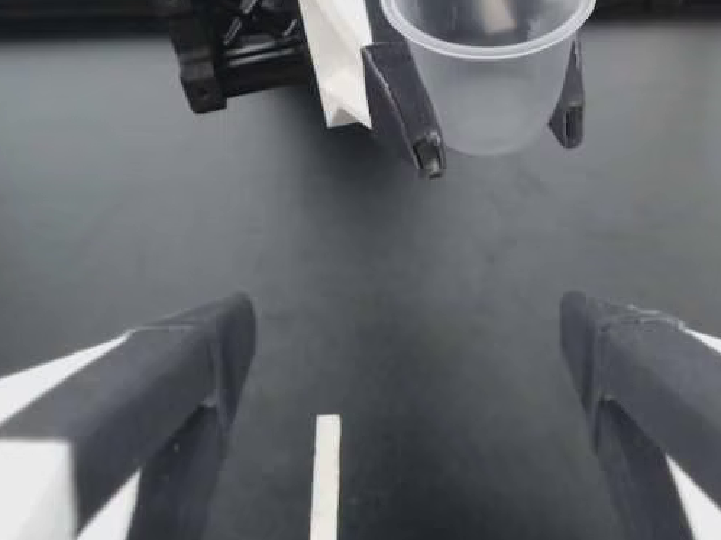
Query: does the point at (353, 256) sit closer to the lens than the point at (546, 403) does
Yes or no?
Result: no
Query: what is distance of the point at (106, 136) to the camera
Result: approx. 47.2 cm
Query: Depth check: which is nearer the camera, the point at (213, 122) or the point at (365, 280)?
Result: the point at (365, 280)
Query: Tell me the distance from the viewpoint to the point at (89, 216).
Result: approx. 42.9 cm
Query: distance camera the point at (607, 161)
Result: approx. 43.6 cm
